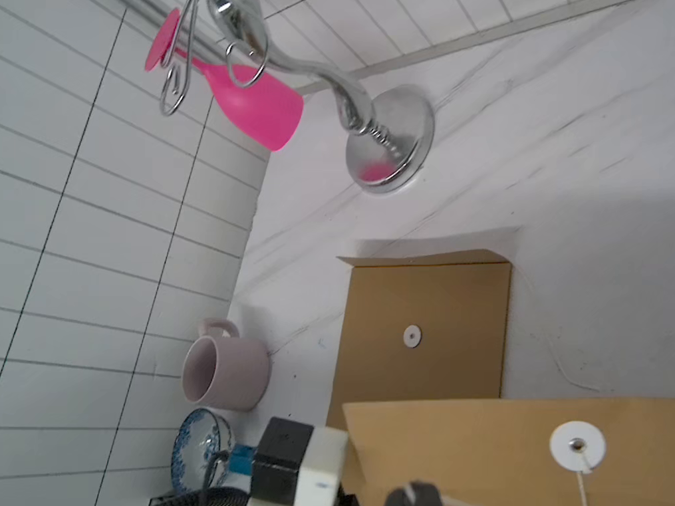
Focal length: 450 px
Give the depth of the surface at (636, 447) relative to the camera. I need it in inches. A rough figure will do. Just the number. 7
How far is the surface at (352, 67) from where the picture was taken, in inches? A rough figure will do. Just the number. 31
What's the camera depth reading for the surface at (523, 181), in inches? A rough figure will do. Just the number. 19
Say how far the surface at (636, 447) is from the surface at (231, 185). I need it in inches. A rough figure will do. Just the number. 33
